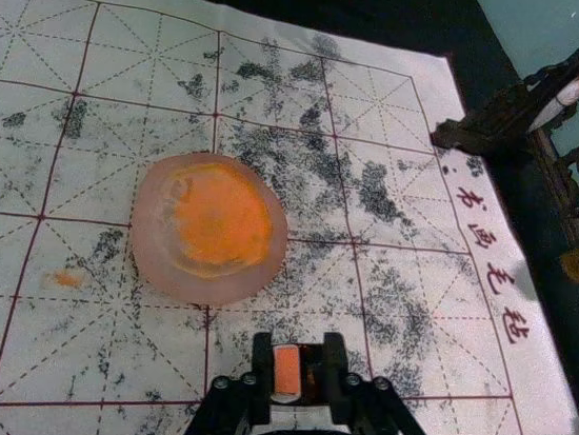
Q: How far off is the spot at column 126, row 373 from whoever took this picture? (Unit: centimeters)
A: 20.9 centimeters
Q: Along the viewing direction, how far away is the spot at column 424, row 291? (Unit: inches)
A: 11.5 inches
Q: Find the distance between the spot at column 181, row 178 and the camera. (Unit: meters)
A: 0.262 meters
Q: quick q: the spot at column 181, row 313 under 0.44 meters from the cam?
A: yes
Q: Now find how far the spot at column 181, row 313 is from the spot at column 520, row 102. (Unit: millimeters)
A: 306 millimeters
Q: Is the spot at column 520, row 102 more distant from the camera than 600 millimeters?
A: no
